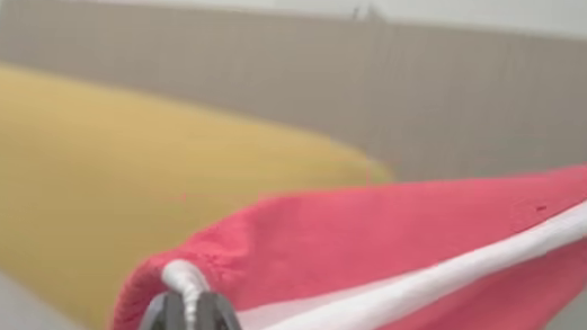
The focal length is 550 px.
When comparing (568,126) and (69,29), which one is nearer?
(568,126)

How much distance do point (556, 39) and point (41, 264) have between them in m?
0.83

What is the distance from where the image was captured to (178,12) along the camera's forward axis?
3.993 ft

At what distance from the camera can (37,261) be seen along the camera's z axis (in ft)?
2.79

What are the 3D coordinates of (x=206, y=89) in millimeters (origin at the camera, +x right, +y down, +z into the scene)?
(-177, -152, 1148)

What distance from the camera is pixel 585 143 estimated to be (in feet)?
2.69

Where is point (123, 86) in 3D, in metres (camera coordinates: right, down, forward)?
(-0.390, -0.184, 1.269)

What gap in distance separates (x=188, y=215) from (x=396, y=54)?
45.5 cm

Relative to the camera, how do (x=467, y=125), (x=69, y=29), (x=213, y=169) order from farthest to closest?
(x=69, y=29)
(x=467, y=125)
(x=213, y=169)

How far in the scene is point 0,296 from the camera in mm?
701

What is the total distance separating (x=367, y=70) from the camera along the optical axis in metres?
0.99

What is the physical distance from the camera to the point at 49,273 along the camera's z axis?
32.70 inches

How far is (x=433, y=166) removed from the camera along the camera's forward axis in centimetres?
90.5

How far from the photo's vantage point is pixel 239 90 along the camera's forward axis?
1111 millimetres

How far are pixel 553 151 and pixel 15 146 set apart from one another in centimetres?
84.7

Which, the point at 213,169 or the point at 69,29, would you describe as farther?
the point at 69,29

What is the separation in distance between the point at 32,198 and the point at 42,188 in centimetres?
3.1
